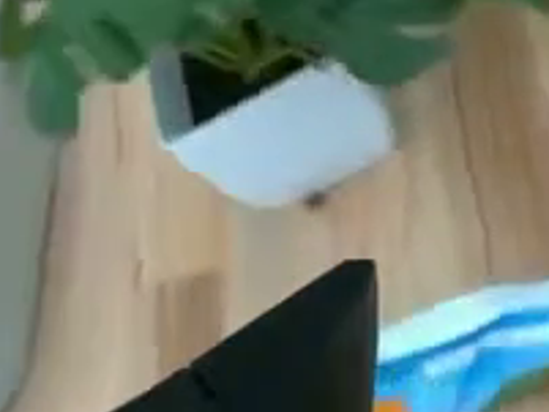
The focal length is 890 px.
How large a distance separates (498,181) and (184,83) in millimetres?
111

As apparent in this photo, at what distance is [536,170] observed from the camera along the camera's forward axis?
293mm

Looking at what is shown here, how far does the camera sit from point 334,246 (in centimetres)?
32.2

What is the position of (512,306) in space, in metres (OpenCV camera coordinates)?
(0.068, 0.029, 0.249)

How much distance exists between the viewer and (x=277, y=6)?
0.808 feet

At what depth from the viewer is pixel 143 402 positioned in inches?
2.89

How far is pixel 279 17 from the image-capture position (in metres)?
0.25

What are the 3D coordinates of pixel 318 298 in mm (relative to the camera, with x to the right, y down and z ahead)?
(5, 10, 94)

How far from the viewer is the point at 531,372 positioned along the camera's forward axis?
0.821ft

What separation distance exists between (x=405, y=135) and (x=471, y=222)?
0.05 metres

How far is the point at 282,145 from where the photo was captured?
30.4cm

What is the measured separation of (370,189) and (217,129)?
6.6cm

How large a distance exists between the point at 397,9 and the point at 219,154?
88 millimetres

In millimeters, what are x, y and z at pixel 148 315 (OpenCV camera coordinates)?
(-45, 40, 351)

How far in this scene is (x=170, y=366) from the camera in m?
0.33

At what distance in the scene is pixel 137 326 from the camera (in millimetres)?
352

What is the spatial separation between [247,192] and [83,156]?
0.11 meters

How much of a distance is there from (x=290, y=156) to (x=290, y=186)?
1.9 centimetres
